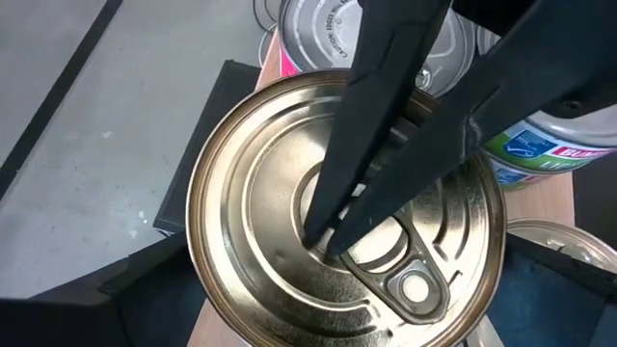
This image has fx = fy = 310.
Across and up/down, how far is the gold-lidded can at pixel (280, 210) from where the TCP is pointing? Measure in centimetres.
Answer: left 1.9 cm and up 1.7 cm
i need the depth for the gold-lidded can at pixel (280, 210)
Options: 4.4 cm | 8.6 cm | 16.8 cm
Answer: 8.6 cm
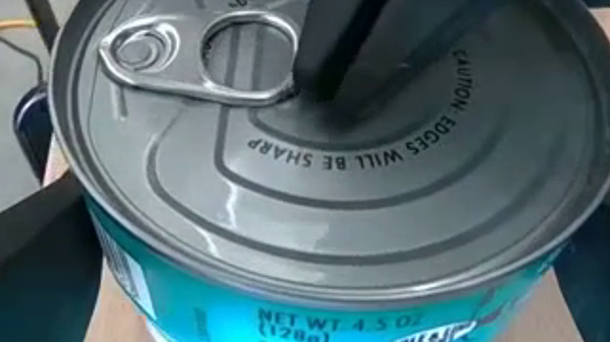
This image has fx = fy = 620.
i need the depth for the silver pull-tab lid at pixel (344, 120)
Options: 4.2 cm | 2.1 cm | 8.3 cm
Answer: 8.3 cm
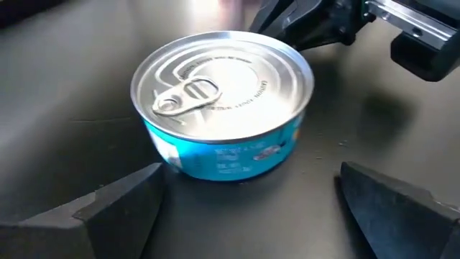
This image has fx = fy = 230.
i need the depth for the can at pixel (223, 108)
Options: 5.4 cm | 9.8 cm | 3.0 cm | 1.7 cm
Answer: 9.8 cm
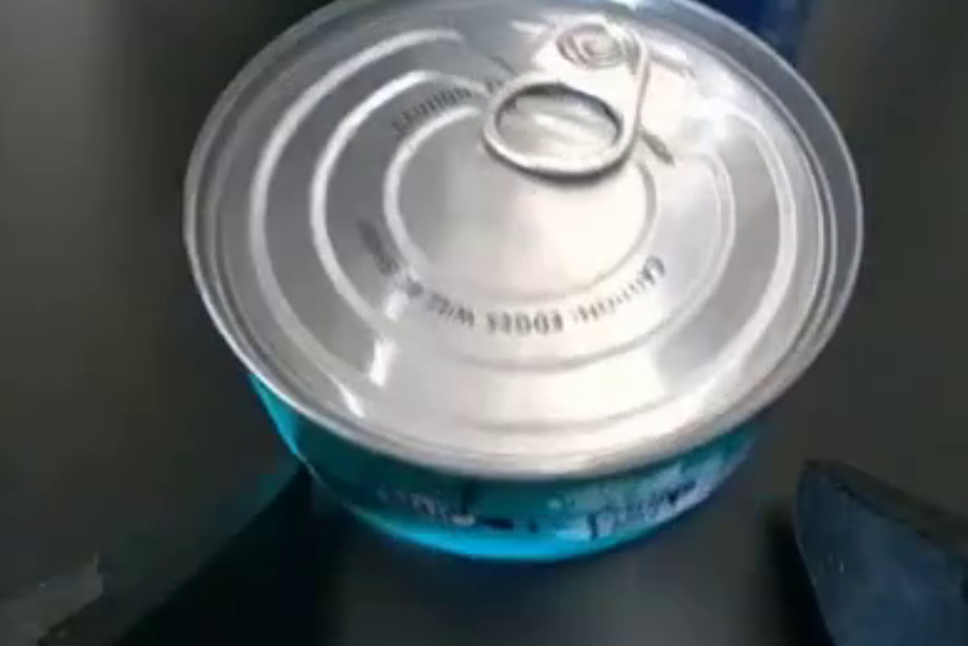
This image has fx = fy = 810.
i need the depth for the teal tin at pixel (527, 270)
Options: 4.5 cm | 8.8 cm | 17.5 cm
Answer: 8.8 cm
